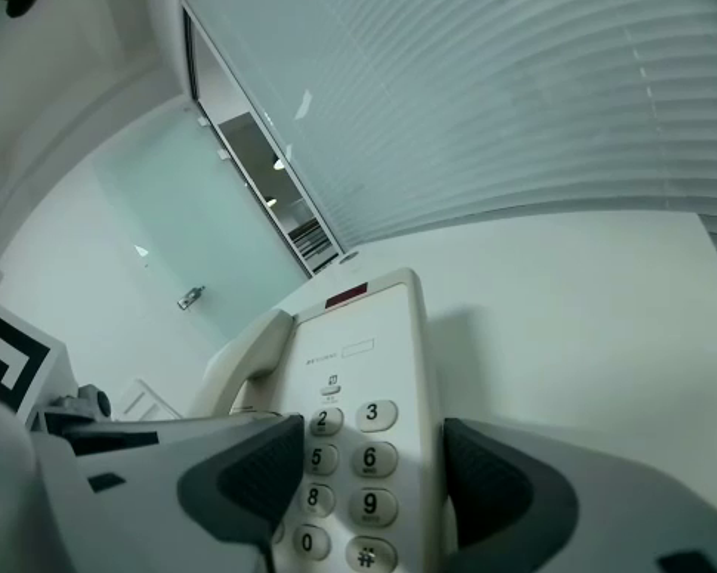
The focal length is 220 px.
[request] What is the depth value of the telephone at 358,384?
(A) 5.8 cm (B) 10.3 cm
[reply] (B) 10.3 cm
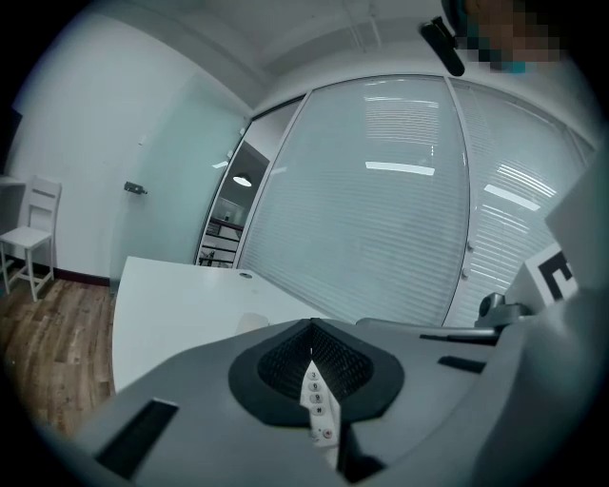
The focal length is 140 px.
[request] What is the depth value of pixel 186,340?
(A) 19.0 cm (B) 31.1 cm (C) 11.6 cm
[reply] (A) 19.0 cm
